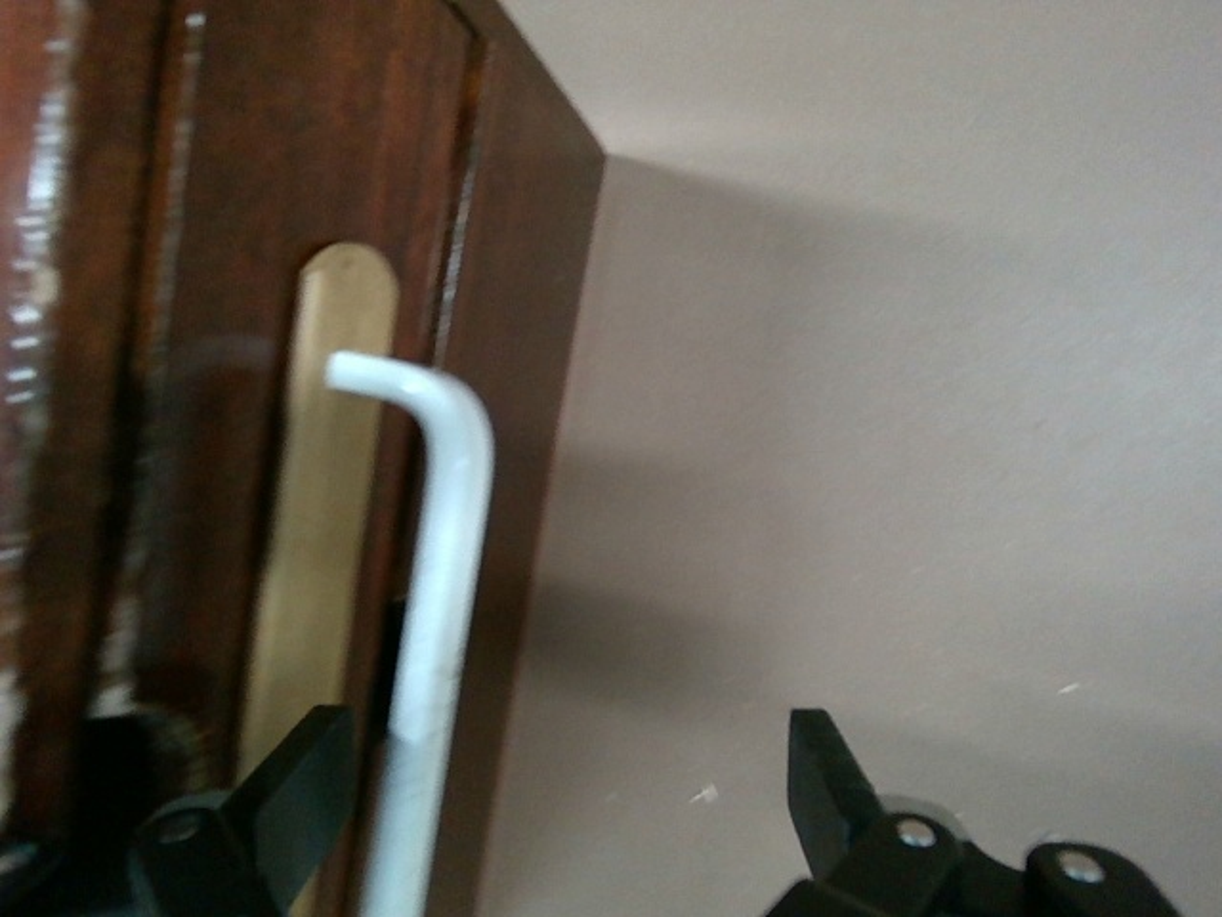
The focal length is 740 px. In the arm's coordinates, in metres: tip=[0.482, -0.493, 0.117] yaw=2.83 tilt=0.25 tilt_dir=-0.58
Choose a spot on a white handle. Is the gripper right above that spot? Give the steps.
White handle: pixel (451, 419)
Where the gripper would land: (667, 619)
Error right in the picture ~ -0.015 m
Error up in the picture ~ 0.073 m
Picture right, in the arm's axes = (cos(yaw), sin(yaw)) = (cos(2.83), sin(2.83)) = (-0.952, 0.307)
Picture up, in the arm's axes = (-sin(yaw), cos(yaw)) = (-0.307, -0.952)
Move = error right * picture right + error up * picture up = -0.015 * (-0.952, 0.307) + 0.073 * (-0.307, -0.952) = (-0.008, -0.074) m
New position = tip + move = (0.482, -0.493) + (-0.008, -0.074) = (0.474, -0.567) m
Length of the move = sqrt((-0.008)**2 + (-0.074)**2) = 0.074 m
Lined up (within 0.02 m)? 0.074 >= 0.02, so no
